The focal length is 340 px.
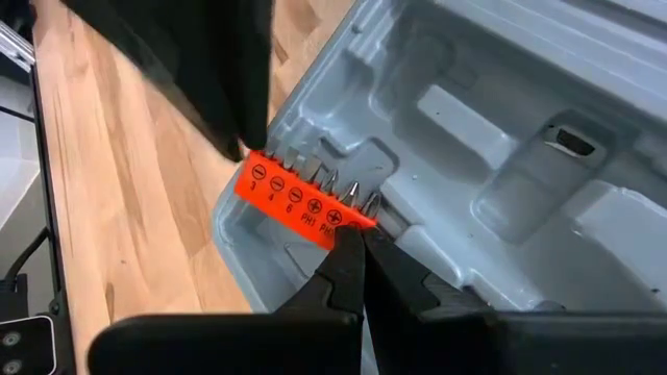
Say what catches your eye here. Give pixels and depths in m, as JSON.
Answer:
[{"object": "orange bit holder", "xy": [303, 201], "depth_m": 0.111}]

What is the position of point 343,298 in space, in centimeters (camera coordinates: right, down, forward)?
(0.2, 2.0, 6.2)

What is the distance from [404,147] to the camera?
0.10m

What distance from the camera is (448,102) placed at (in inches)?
3.94

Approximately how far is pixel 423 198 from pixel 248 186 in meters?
0.06

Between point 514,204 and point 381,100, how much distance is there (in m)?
0.05

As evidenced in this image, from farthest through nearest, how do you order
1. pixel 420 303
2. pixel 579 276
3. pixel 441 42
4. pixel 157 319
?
pixel 441 42
pixel 579 276
pixel 420 303
pixel 157 319

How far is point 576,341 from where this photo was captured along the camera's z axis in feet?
0.12

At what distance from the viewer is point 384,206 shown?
0.10 metres

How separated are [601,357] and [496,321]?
13 millimetres

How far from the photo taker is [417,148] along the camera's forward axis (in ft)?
0.34

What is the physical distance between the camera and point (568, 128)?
87 mm

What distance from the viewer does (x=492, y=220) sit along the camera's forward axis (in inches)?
3.66

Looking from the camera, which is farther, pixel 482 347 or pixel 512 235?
pixel 512 235

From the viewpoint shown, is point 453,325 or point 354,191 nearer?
point 453,325

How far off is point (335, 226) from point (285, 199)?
0.062ft

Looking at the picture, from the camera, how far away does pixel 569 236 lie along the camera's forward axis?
84mm

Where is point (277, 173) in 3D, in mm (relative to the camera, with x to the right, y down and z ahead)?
(-19, -5, 114)
